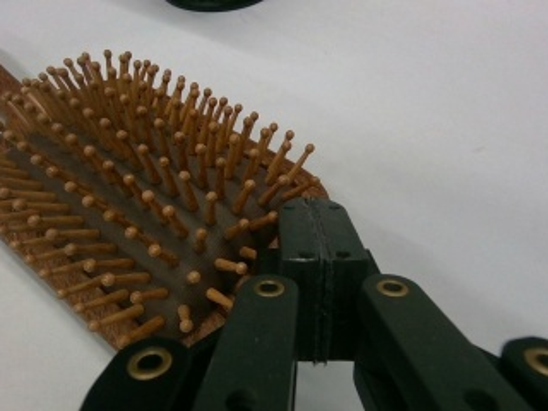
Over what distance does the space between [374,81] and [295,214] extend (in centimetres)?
12.1

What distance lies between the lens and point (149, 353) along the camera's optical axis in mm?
56

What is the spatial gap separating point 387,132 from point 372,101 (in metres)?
0.021

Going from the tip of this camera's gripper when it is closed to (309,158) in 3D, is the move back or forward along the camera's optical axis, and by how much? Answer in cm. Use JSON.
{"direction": "forward", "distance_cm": 4.4}

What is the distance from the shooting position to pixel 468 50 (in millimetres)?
198

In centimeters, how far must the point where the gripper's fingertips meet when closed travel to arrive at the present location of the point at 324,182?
4.2

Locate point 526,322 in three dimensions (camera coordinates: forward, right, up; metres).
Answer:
(0.115, 0.079, -0.036)

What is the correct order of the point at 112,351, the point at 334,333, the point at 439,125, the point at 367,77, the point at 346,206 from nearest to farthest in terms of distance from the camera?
the point at 334,333, the point at 112,351, the point at 346,206, the point at 439,125, the point at 367,77

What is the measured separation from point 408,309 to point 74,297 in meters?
0.078

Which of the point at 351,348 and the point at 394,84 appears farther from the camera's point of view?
the point at 394,84

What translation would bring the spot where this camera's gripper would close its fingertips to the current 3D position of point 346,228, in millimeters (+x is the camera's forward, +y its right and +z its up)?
(-26, 8, 1)

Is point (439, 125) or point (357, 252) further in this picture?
point (439, 125)

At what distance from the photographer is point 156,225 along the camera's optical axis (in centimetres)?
10.3

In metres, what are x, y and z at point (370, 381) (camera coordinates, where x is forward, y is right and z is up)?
(0.068, 0.018, -0.032)

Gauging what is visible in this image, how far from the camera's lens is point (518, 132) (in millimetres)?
162

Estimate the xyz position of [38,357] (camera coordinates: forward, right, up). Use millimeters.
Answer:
(113, -72, -46)

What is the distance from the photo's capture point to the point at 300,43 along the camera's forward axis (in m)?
0.207

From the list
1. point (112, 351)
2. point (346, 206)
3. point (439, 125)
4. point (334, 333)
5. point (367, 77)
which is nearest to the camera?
point (334, 333)

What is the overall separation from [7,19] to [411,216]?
0.266 meters

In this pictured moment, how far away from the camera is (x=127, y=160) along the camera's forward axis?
0.414ft

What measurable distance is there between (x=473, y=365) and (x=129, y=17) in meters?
0.254

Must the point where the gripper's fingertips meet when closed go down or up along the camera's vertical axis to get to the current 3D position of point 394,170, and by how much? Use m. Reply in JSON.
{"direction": "up", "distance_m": 0.021}

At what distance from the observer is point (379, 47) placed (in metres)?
0.202

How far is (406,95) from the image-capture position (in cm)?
17.9

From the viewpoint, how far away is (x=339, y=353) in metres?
0.076

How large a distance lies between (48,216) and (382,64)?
0.169m

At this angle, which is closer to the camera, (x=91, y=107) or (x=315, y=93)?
(x=91, y=107)
